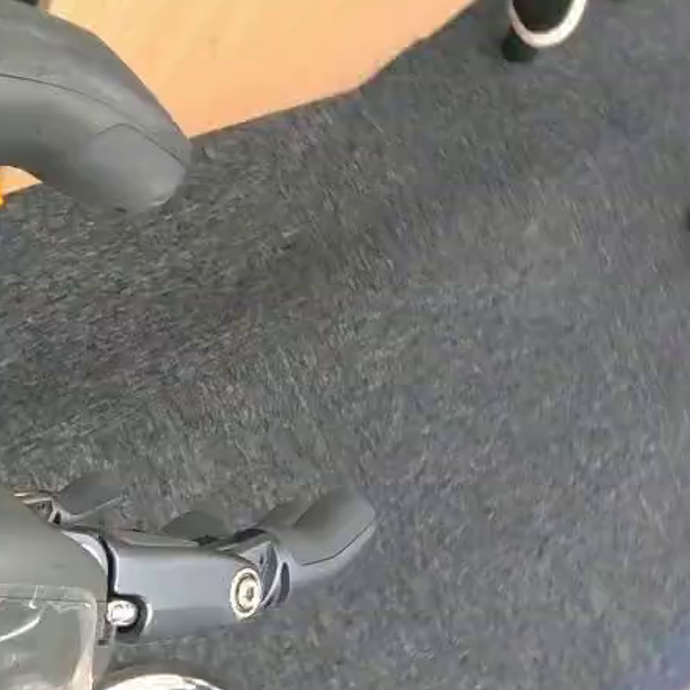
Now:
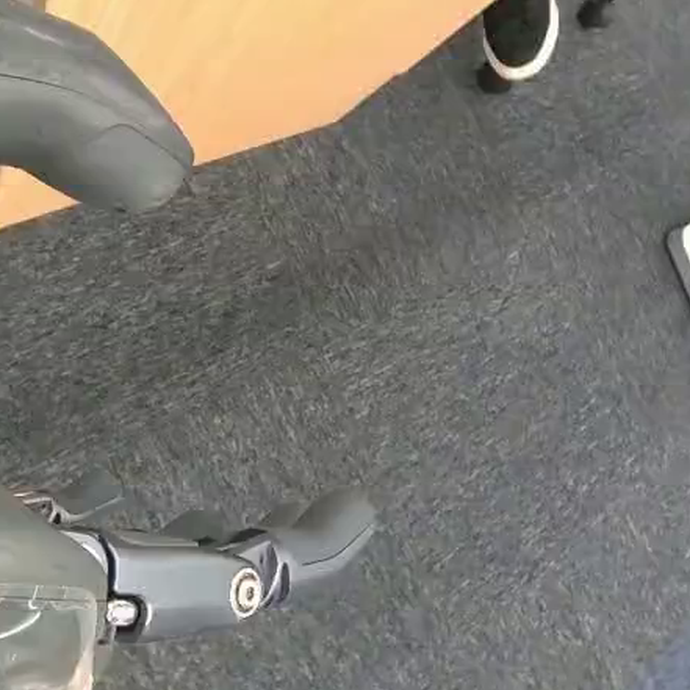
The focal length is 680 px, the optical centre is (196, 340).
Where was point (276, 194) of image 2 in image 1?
[293, 162]
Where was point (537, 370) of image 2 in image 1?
[553, 345]
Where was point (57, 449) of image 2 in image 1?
[69, 414]
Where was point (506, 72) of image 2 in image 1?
[531, 39]
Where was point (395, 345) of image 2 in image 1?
[410, 316]
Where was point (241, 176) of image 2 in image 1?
[258, 142]
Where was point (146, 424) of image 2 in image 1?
[158, 391]
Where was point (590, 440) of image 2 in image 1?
[605, 417]
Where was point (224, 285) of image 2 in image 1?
[239, 253]
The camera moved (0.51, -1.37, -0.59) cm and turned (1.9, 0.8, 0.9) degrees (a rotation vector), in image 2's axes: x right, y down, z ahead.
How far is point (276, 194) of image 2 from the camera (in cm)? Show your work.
Match in image 1: (293, 162)
Lens distortion: small
Corrected for the turn = (293, 162) rotated by (-1.9, -0.8, -0.9) degrees = (280, 185)
Shift in y = 185 − 194 = -9 px, too small to triangulate
Depth ≈ 100.1 cm
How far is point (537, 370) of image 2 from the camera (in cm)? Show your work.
Match in image 1: (553, 345)
Lens distortion: small
Corrected for the turn = (553, 345) rotated by (-1.9, -0.8, -0.9) degrees = (541, 362)
Shift in y = 362 − 370 = -8 px, too small to triangulate
Depth ≈ 112.3 cm
